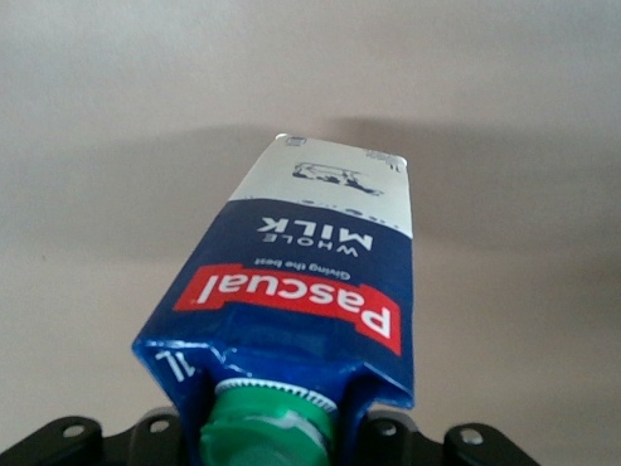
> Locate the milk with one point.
(300, 291)
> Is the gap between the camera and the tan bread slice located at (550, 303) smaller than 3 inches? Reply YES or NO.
tan bread slice not visible
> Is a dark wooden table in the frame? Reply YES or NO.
NO
